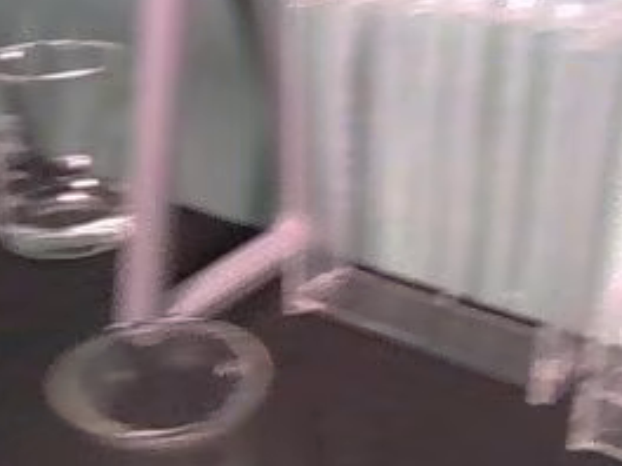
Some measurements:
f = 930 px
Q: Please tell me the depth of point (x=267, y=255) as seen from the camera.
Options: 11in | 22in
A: 22in
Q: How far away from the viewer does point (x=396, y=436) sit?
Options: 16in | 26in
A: 16in
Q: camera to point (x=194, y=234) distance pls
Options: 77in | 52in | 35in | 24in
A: 24in
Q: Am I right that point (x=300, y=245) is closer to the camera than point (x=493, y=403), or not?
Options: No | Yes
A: No
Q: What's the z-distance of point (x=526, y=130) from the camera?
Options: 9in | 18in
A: 18in
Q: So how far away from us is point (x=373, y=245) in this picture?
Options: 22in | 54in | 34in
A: 22in
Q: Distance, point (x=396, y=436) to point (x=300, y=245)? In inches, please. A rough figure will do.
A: 5in
